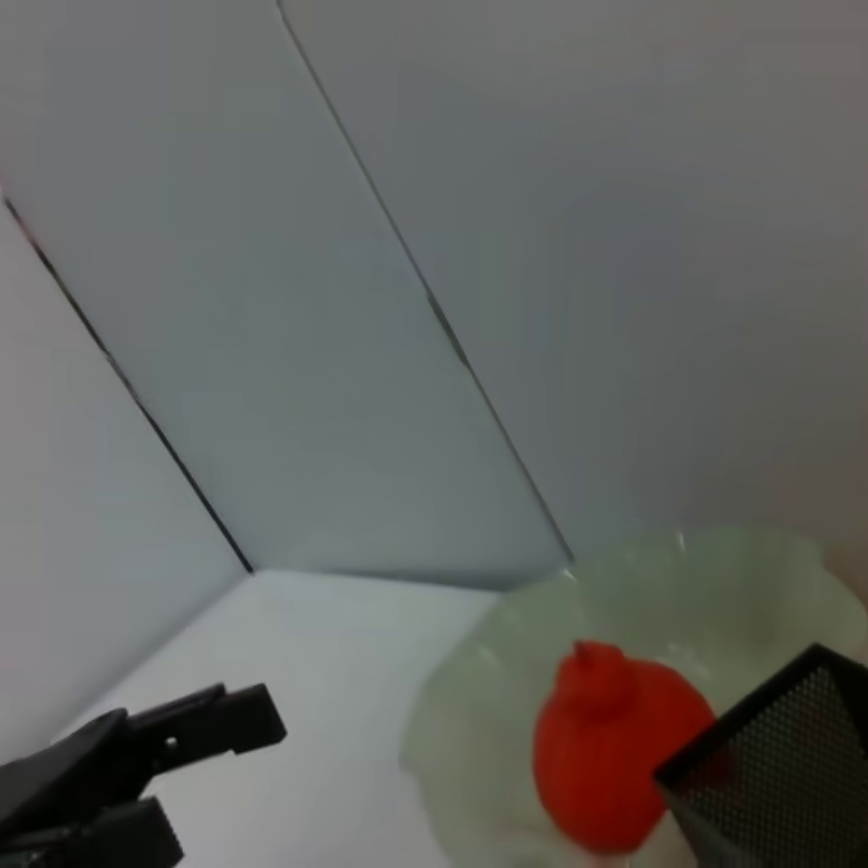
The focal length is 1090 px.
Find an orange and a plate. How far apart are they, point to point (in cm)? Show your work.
Orange: at (610, 753), depth ≈ 45.4 cm
Plate: at (724, 577), depth ≈ 54.8 cm
Gap in the image plane ≈ 9.5 cm
Depth gap = 54.8 - 45.4 = 9.4 cm
Distance = √(gap in the image plane² + depth gap²) = √(9.5² + 9.4²) = 13.4 cm
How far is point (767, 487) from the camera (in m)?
0.526
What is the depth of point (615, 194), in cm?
48.7
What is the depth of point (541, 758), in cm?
48.3
